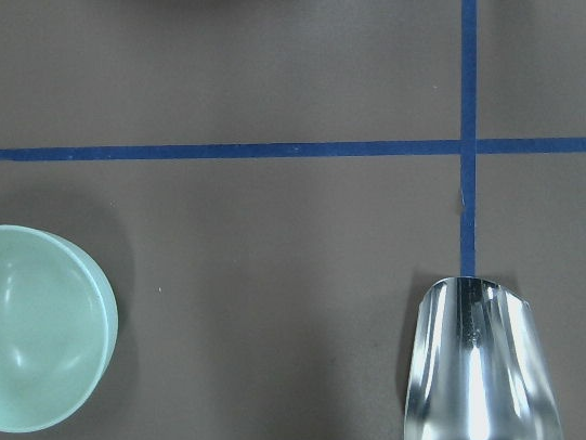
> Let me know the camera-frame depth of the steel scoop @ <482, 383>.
Approx. 329 millimeters
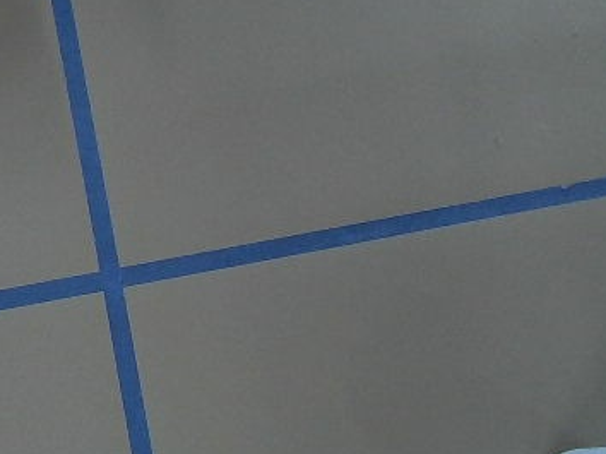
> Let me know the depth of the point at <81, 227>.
Approx. 391 millimeters
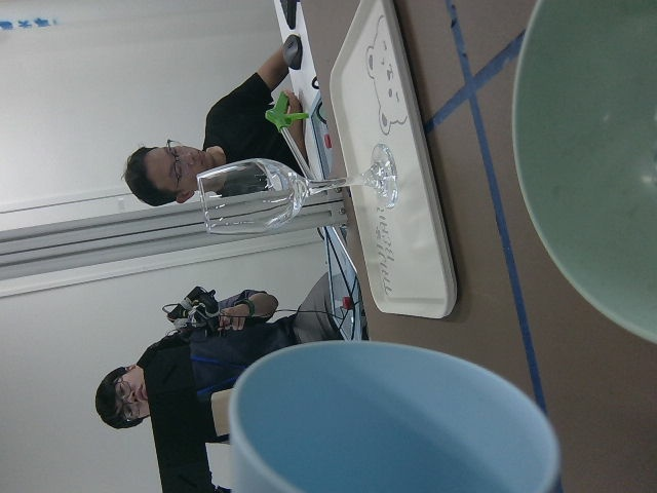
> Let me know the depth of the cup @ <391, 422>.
Approx. 179 millimeters
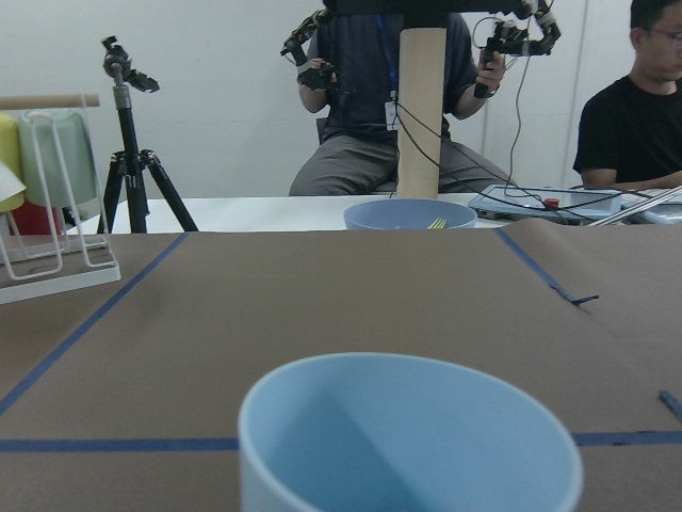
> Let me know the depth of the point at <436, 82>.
Approx. 1135 millimeters
